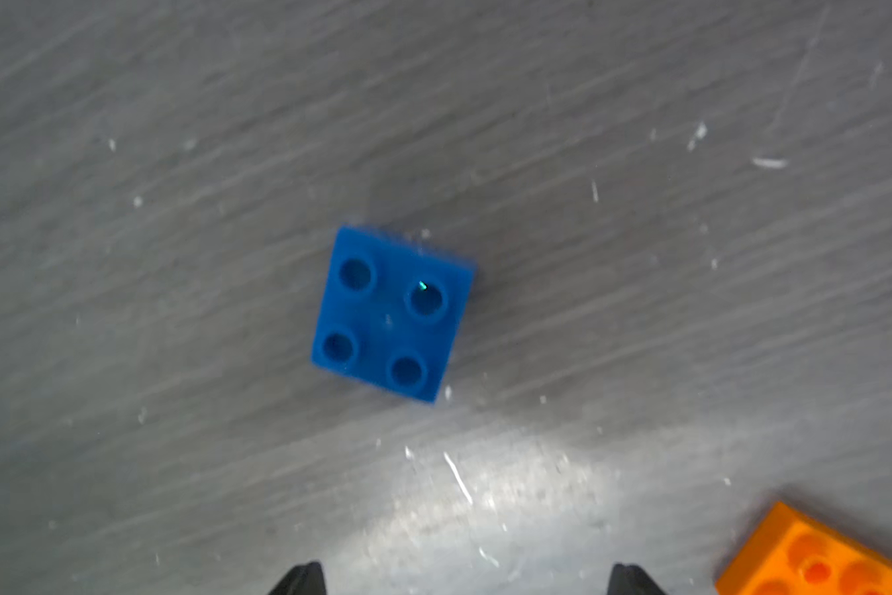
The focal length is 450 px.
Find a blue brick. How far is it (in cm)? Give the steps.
Position in the image: (398, 291)
Opposite edges: (366, 382), (409, 244)
Size in the image = √((409 - 366)² + (382 - 244)²) = 145 px
True size ≈ 3.0 cm
Distance from the camera = focal length × true size / size in the image = 450 × 3.0 / 145 = 9.3 cm
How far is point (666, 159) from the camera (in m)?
0.103
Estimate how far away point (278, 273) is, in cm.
11.9
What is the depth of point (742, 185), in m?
0.103
